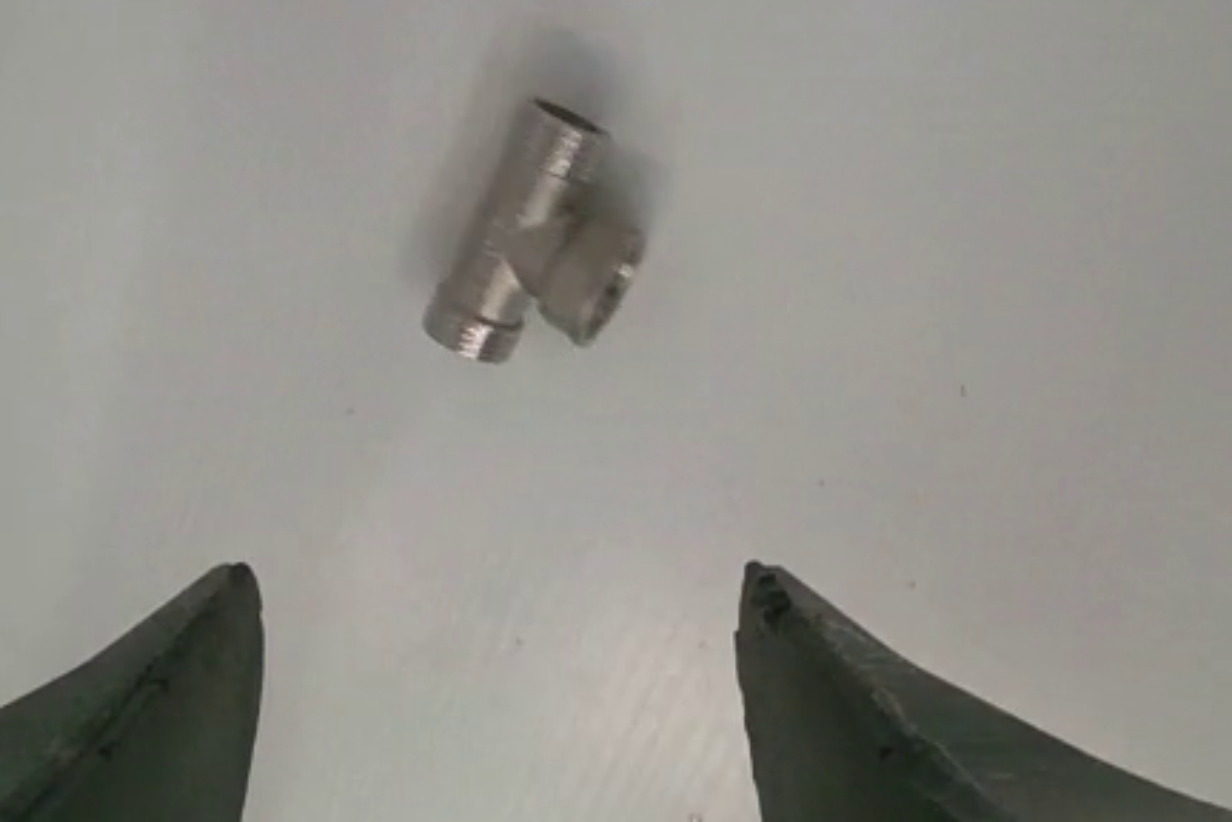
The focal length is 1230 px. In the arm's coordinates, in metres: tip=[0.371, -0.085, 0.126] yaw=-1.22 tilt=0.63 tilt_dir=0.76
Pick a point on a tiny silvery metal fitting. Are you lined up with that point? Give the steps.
Tiny silvery metal fitting: pixel (551, 255)
Where the gripper would land if lowered vertically: (660, 362)
Offset right in the picture: about -0.023 m
Offset up in the picture: about 0.022 m
Picture right, in the arm's axes = (cos(yaw), sin(yaw)) = (cos(-1.22), sin(-1.22)) = (0.344, -0.939)
Picture up, in the arm's axes = (-sin(yaw), cos(yaw)) = (0.939, 0.344)
Move = offset right * picture right + offset up * picture up = -0.023 * (0.344, -0.939) + 0.022 * (0.939, 0.344) = (0.013, 0.029) m
New position = tip + move = (0.371, -0.085) + (0.013, 0.029) = (0.384, -0.056) m
Length of the move = sqrt(0.013^2 + 0.029^2) = 0.032 m
Lined up (within 0.02 m)? 0.032 >= 0.02, so no
